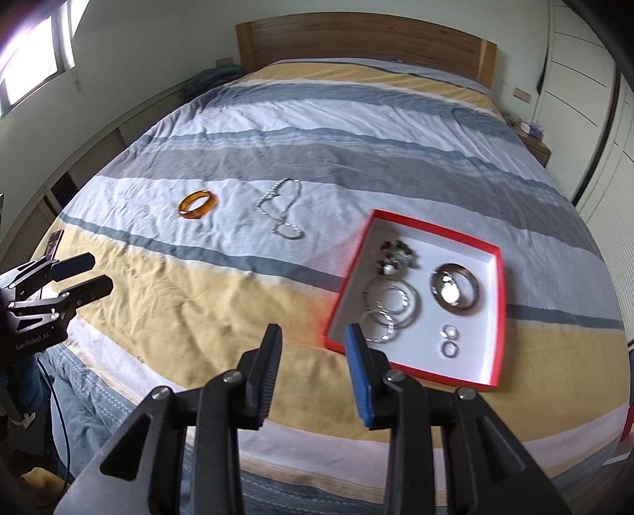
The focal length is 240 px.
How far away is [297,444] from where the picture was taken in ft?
0.63

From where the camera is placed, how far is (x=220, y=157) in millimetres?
535

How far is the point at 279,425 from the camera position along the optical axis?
20.5 cm

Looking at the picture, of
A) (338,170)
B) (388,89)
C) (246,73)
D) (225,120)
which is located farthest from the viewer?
(246,73)

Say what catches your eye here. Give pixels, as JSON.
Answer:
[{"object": "dark beaded bracelet", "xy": [396, 256]}, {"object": "dark bangle", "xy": [454, 291]}, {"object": "red box", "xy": [436, 372]}, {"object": "nightstand", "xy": [535, 147]}, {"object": "amber bangle", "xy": [197, 204]}, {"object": "silver chain necklace", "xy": [283, 210]}]

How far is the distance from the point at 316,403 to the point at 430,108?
3.490ft

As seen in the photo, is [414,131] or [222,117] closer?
[414,131]

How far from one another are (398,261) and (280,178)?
272mm

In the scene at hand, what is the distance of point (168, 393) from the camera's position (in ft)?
0.20

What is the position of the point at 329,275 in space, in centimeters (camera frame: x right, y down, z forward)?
(2.0, 1.2, 31.6)

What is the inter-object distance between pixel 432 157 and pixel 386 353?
0.48 m

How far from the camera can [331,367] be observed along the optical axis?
240 mm

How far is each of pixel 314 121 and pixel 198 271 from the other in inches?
21.33

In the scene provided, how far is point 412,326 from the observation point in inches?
10.64

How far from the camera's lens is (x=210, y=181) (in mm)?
465

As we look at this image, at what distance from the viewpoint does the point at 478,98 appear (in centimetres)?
87.2

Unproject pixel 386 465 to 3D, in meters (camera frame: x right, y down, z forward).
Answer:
(0.070, 0.193, 0.169)

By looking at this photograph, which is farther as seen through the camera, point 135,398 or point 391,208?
point 391,208
